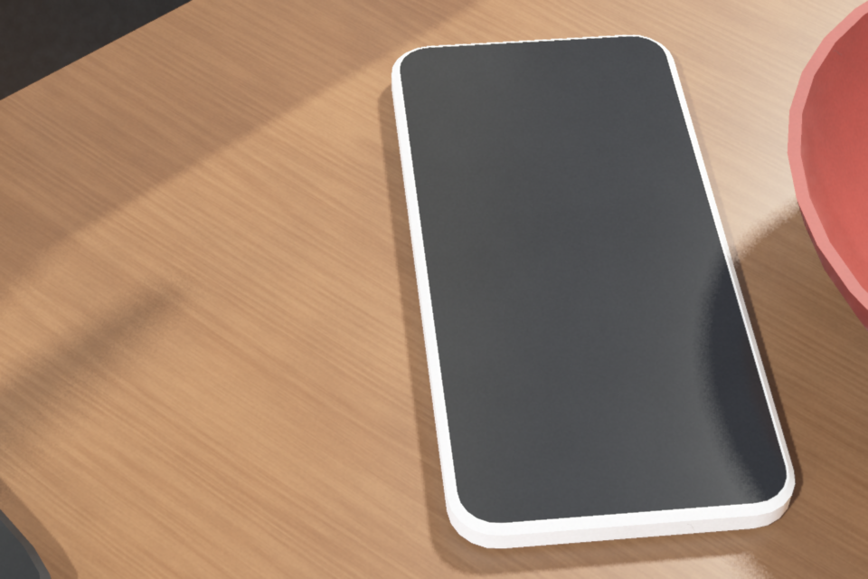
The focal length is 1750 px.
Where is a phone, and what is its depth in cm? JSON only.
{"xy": [580, 298], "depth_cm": 41.5}
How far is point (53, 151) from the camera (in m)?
0.457
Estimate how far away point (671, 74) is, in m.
0.468
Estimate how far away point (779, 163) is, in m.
0.458
